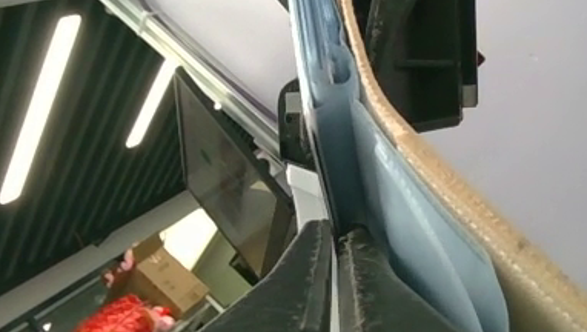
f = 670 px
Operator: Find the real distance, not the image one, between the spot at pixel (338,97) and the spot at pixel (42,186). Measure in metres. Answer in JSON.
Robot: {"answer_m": 3.92}
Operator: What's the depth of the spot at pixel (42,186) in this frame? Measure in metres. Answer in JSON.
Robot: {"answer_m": 3.80}
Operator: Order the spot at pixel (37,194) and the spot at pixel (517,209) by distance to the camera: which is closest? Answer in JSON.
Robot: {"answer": "spot at pixel (517,209)"}
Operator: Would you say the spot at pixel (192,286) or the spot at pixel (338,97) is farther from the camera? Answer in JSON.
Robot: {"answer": "spot at pixel (192,286)"}
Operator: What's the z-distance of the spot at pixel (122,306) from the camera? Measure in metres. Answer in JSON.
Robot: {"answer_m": 4.07}
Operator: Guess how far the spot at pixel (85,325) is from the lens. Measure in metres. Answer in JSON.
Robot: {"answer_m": 3.91}
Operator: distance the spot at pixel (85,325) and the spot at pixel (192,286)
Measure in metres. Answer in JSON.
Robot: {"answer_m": 0.72}
